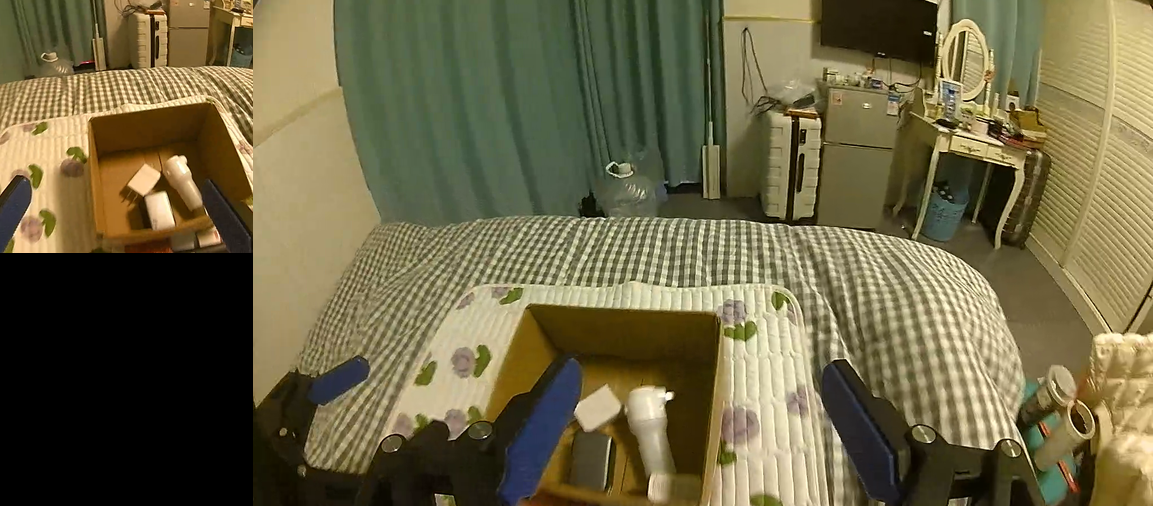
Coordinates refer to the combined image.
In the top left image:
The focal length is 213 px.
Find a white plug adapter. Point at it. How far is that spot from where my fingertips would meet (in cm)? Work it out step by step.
Where the fingertips would meet: at (115, 173), depth ≈ 13.1 cm
White plug adapter: at (144, 180), depth ≈ 35.6 cm
Ahead = object depth - fingertip depth = 35.6 - 13.1 = 22.5 cm
Right of the fingertips ≈ 4.9 cm
Down from the fingertips ≈ 7.3 cm
Straight-line distance = √(ahead² + right² + down²) = √(22.5² + 4.9² + 7.3²) = 24.2 cm
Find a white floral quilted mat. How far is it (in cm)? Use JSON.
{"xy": [40, 151], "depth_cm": 42.1}
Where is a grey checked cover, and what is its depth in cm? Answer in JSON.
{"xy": [158, 85], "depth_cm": 57.2}
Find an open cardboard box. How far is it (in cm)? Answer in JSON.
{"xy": [221, 151], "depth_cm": 32.8}
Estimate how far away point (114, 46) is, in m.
2.210
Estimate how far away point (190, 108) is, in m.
0.354
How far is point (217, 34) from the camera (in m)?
1.973
